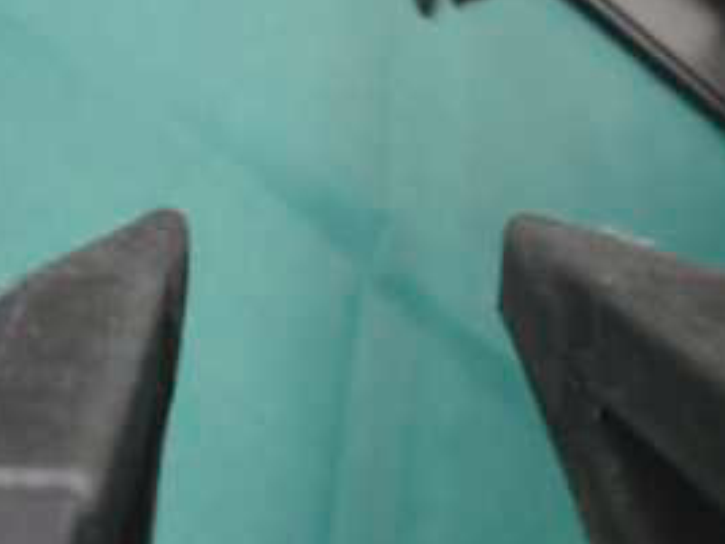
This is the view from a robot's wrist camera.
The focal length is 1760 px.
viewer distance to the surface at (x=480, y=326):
0.563 m
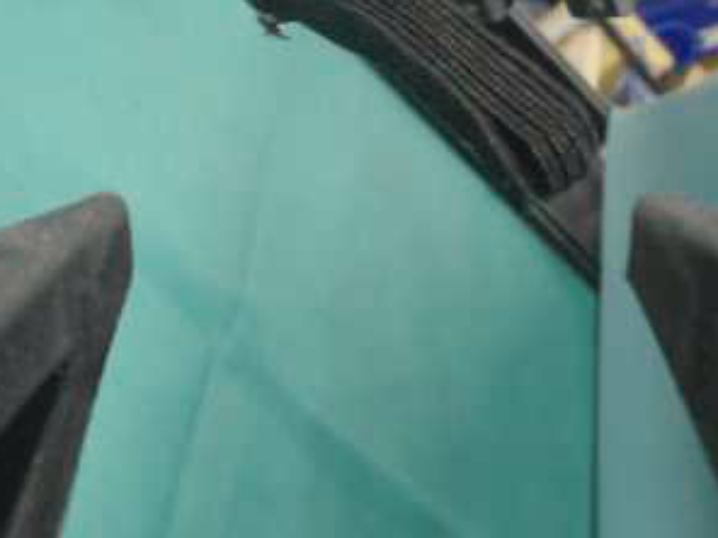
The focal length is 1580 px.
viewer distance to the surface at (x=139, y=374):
0.522 m
